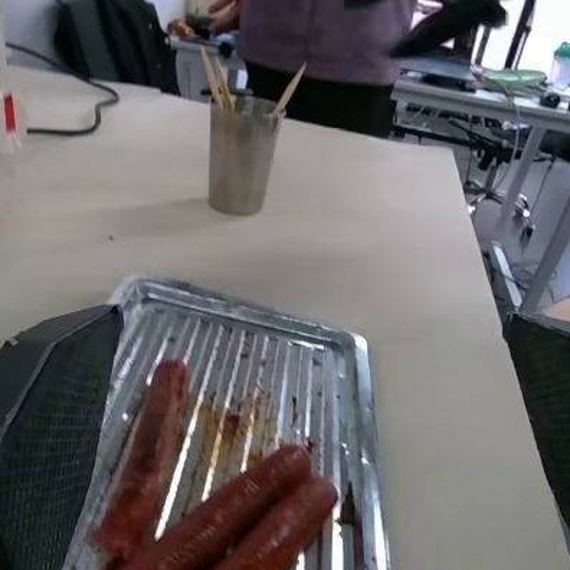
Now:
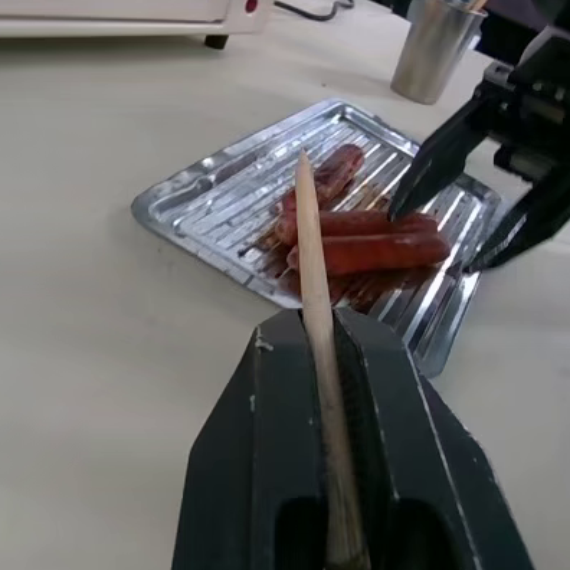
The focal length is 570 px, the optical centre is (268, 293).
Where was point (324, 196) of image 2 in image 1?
[156, 493]
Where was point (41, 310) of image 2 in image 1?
out of view
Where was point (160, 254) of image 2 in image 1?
out of view
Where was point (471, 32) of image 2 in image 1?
[253, 129]
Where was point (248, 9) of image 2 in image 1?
out of view
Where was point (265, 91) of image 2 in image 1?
[40, 287]
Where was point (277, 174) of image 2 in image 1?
hidden
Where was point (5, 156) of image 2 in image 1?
out of view
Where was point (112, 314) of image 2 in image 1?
out of view
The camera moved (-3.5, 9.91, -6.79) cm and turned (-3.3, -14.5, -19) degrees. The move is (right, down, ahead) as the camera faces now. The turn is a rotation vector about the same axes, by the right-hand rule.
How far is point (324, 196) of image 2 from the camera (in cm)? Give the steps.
In image 1: (156, 493)
Lens distortion: small
Without the rotation = (156, 493) rotated by (3.3, 14.5, 19) degrees = (249, 430)
Shift in y = 430 - 196 = 234 px
Pixels from centre = 430 - 293 = 137 px
Depth = (focal length · move down - pixels from centre · move ahead) / shift = (570 · 9.91 - 137 · (-6.79)) / 234 = (5648.7 - (-930.23)) / 234 = 6578.93 / 234 = 28.1 cm
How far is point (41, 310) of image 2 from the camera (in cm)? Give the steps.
In image 1: out of view, so can't triangulate
Depth ≈ 18.8 cm
